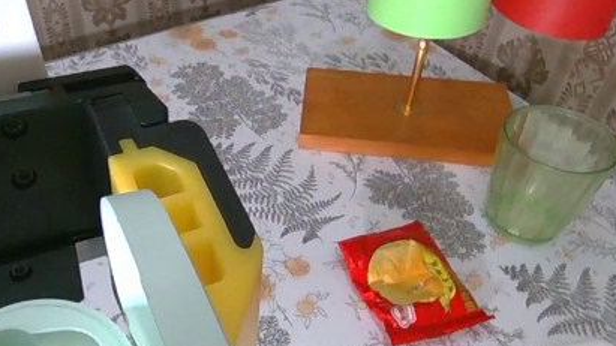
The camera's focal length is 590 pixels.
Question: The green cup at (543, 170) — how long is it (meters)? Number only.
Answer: 0.109

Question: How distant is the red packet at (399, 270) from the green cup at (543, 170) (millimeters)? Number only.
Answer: 125

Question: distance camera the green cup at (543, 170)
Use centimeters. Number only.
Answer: 41.9

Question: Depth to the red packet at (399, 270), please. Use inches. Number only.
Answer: 17.5

